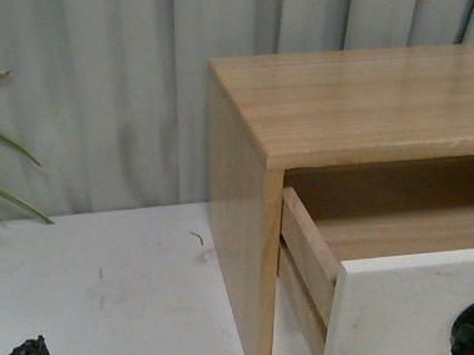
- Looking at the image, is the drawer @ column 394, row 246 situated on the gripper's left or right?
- right
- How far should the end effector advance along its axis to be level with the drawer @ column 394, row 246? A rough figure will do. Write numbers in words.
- two hundred twenty-nine millimetres
